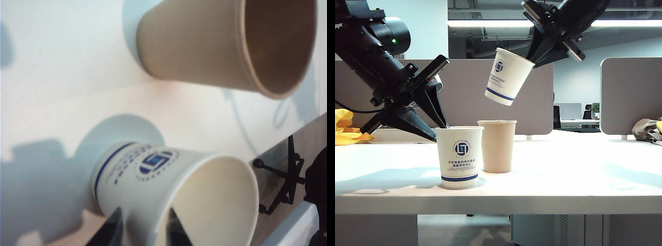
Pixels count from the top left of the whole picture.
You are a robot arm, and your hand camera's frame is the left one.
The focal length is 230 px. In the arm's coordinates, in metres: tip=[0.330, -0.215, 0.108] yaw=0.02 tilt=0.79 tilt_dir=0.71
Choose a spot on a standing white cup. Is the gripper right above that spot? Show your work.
Standing white cup: at (173, 190)
Going straight down, the gripper lands at: (145, 216)
Error right in the image ≈ 0.007 m
Error up in the image ≈ 0.012 m
Image right, in the arm's axes = (cos(yaw), sin(yaw)) = (cos(0.02), sin(0.02)) = (1.000, 0.020)
Image up, in the arm's axes = (-sin(yaw), cos(yaw)) = (-0.020, 1.000)
Move = error right × image right + error up × image up = 0.007 × (1.000, 0.020) + 0.012 × (-0.020, 1.000) = (0.007, 0.012) m
New position = tip + move = (0.330, -0.215) + (0.007, 0.012) = (0.337, -0.203) m
Length of the move = √(0.007² + 0.012²) = 0.014 m
Lined up (within 0.02 m)? 0.014 < 0.02, so yes
